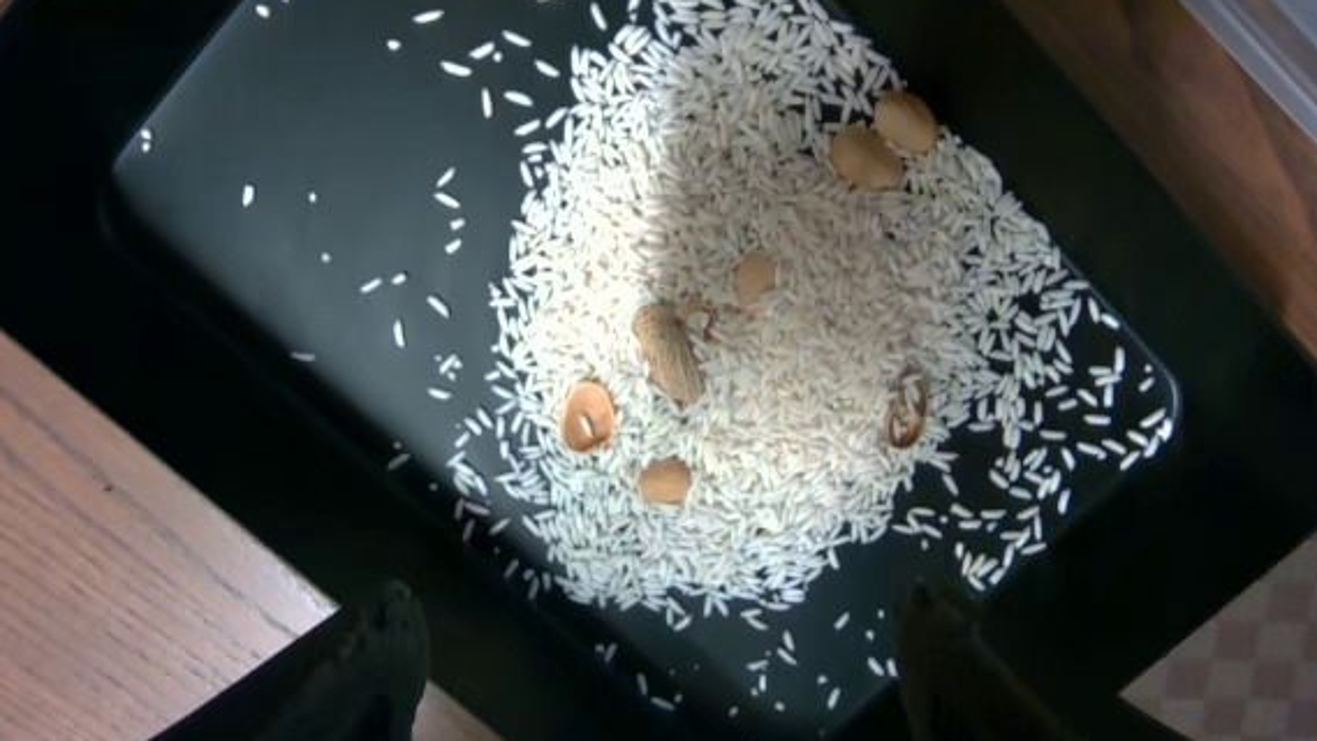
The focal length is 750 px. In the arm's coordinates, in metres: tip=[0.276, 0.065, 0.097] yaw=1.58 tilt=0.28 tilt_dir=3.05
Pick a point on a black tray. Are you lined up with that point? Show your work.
Black tray: pixel (79, 59)
Going straight down, the gripper lands at: (638, 411)
Error right in the image ~ -0.118 m
Error up in the image ~ 0.082 m
Image right, in the arm's axes = (cos(yaw), sin(yaw)) = (cos(1.58), sin(1.58)) = (-0.009, 1.000)
Image up, in the arm's axes = (-sin(yaw), cos(yaw)) = (-1.000, -0.009)
Move = error right * image right + error up * image up = -0.118 * (-0.009, 1.000) + 0.082 * (-1.000, -0.009) = (-0.081, -0.119) m
Target = tip + move = (0.276, 0.065) + (-0.081, -0.119) = (0.195, -0.054) m
Length of the move = sqrt((-0.081)**2 + (-0.119)**2) = 0.144 m
Lined up (within 0.02 m)? 0.144 >= 0.02, so no
